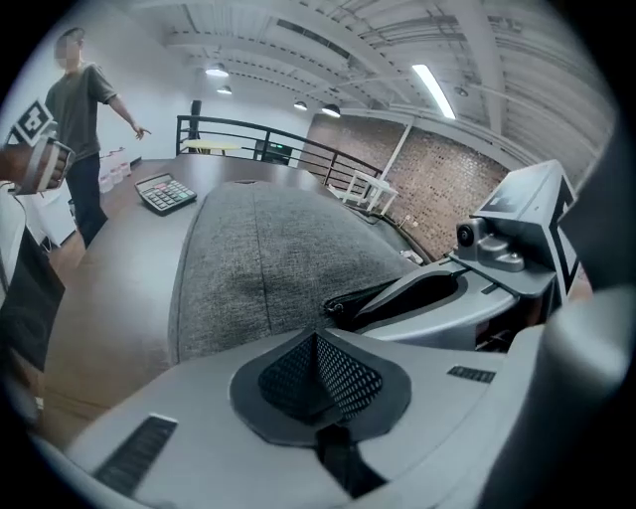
Q: Please compute the straight-line distance between the spot at pixel (229, 311) and the spot at pixel (307, 234). (Unit: m) Digits only.
A: 0.089
Q: Please compute the straight-line distance between the spot at pixel (430, 148) and the spot at pixel (257, 255). (Unit: m) Digits only.
A: 4.429
Q: Please compute the straight-line distance between the spot at pixel (398, 189) and the spot at pixel (383, 139). (Unit: m) Digits only.
A: 1.490
Q: Can you tell how far the spot at pixel (398, 189) is from the camera, in m? Digits only.
A: 3.325
Q: How far back from the lens is the spot at pixel (328, 212), in m? Digits only.
A: 0.173
Q: Checking: how far is the spot at pixel (307, 234) from my camera right now, in m? Digits only.
A: 0.136
Q: closer one? the spot at pixel (257, 255) / the spot at pixel (229, 311)
A: spot at pixel (229, 311)
